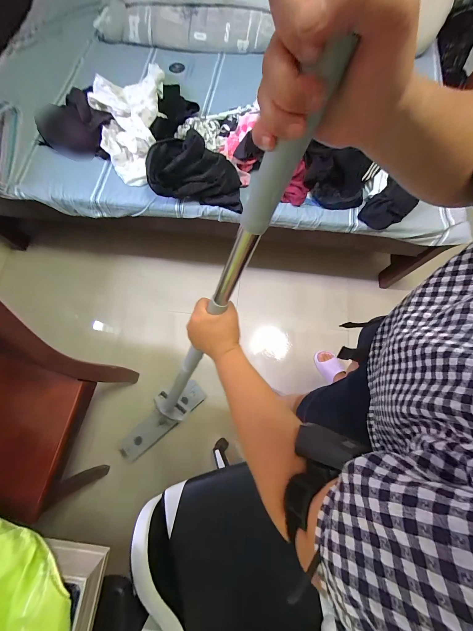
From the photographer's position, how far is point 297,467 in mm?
245

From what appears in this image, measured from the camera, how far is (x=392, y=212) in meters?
0.835

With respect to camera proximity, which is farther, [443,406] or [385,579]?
[443,406]

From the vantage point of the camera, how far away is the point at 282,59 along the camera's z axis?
0.141 m

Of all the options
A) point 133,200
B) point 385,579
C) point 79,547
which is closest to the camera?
point 385,579

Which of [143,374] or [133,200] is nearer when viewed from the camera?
[133,200]

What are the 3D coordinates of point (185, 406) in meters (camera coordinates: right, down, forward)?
(-0.237, 0.420, 1.101)

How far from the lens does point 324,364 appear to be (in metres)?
1.131

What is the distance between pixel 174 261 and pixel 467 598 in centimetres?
137.6

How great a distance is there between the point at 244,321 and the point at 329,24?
1.143 m

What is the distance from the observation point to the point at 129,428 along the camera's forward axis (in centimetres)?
123.9

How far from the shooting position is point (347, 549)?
13.5 centimetres

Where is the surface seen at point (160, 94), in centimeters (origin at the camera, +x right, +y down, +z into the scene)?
(-30.1, -87.3, 94.4)

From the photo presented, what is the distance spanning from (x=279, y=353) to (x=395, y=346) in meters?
0.992

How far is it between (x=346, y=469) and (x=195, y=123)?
1131mm

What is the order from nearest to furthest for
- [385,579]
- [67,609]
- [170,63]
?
[385,579] → [67,609] → [170,63]

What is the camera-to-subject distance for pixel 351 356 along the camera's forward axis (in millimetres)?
543

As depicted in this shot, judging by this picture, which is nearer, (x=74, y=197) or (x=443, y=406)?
(x=443, y=406)

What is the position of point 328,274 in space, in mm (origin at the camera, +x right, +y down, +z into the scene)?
(492, -220, 1276)

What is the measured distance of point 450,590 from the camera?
0.298 ft

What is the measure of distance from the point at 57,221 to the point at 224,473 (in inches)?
49.20

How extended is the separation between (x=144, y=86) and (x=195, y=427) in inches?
56.66

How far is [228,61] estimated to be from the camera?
109.6cm
